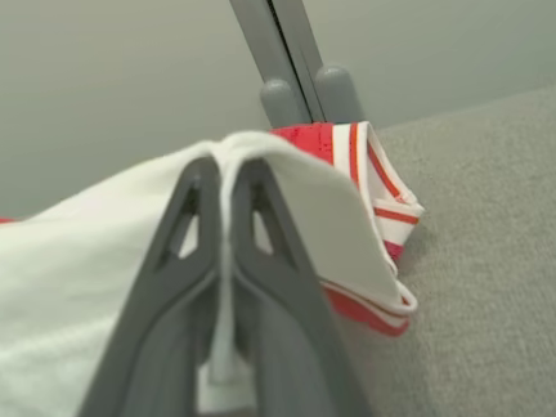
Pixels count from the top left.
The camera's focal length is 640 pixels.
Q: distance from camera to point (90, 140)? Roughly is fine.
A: 0.79 metres
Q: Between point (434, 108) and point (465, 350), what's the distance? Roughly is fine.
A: 0.52 metres
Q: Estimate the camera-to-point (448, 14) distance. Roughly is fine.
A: 0.66 metres
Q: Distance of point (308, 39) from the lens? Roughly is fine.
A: 0.69 metres
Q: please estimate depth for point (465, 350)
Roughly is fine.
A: 0.26 metres
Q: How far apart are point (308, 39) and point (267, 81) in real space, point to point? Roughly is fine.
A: 0.07 metres
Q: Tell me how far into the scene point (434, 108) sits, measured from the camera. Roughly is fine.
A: 0.74 metres
